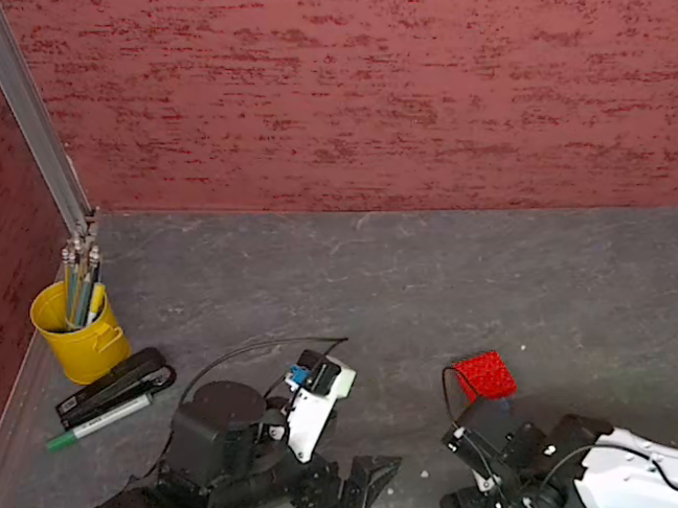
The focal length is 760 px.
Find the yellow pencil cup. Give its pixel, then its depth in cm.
(86, 353), 98.2 cm
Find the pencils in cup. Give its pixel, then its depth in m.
(84, 287), 0.956 m
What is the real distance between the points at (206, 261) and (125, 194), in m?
0.20
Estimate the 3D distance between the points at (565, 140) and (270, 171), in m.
0.46
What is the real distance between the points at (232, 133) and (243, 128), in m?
0.02
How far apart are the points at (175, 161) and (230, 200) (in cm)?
11.0
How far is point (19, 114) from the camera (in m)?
1.08
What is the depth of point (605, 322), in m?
1.10
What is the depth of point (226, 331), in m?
1.09
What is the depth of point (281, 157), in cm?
117.2
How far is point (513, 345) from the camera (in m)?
1.07
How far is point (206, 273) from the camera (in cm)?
116.0
